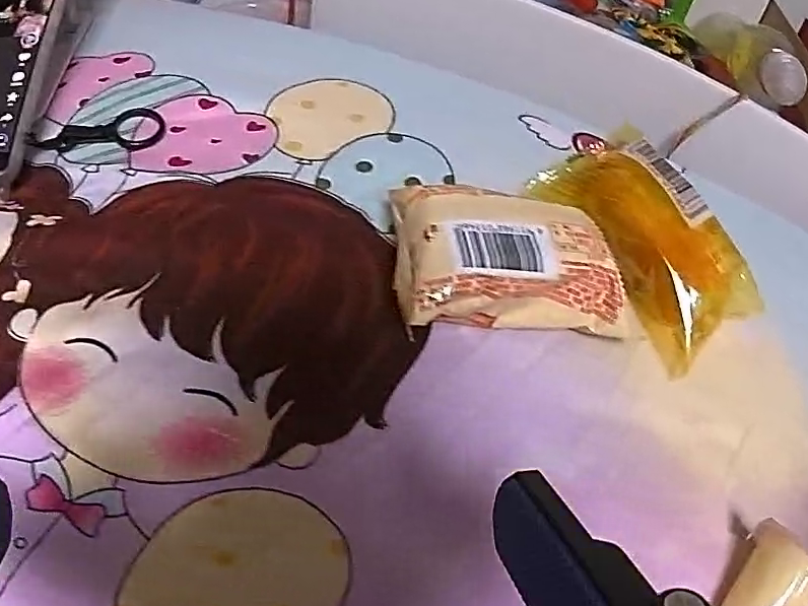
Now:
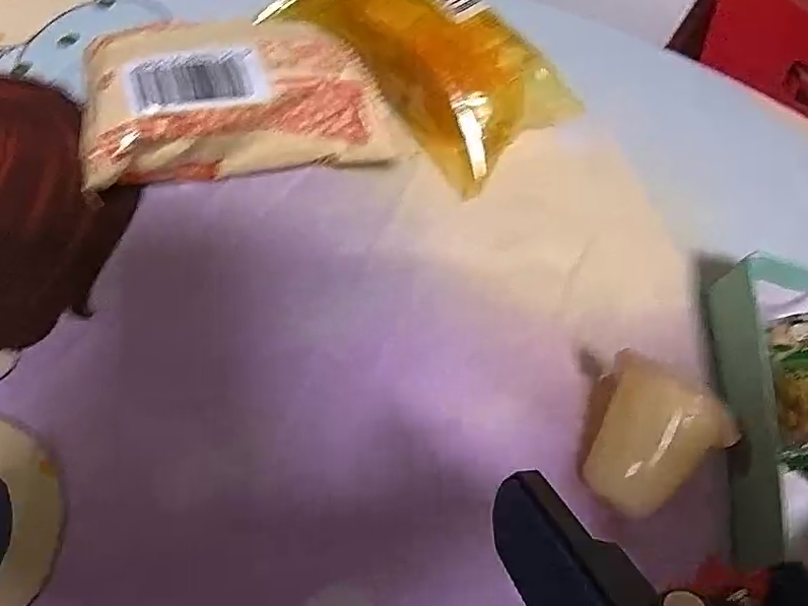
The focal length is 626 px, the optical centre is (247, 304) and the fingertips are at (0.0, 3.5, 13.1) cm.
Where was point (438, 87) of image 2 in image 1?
[668, 281]
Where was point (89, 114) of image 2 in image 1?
[412, 257]
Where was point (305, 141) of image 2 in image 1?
[567, 311]
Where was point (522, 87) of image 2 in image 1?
[729, 290]
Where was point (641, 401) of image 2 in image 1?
[773, 561]
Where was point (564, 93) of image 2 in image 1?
[755, 295]
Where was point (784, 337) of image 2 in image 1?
out of view
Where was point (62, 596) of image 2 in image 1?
out of view
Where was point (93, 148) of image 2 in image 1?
[417, 291]
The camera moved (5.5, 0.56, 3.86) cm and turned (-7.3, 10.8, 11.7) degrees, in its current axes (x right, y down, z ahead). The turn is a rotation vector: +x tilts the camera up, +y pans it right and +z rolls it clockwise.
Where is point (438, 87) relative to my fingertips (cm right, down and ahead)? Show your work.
Match in image 1: (668, 281)
Lens distortion: too large to triangulate
Estimated depth ≈ 19.3 cm
Right of the camera ≈ 6.3 cm
Down from the camera ≈ -7.2 cm
Offset = (right, down, depth) - fingertips = (6.3, -7.2, 19.3) - (0.0, 3.5, 13.1) = (6.3, -10.7, 6.2) cm
Would the fingertips close on that exact spot? no
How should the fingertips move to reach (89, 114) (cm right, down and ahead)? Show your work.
Match in image 1: (412, 257)
Lens distortion: too large to triangulate
Estimated depth ≈ 16.9 cm
Right of the camera ≈ -4.5 cm
Down from the camera ≈ -5.4 cm
Offset = (right, down, depth) - fingertips = (-4.5, -5.4, 16.9) - (0.0, 3.5, 13.1) = (-4.5, -8.9, 3.8) cm
Would the fingertips close on that exact spot? no
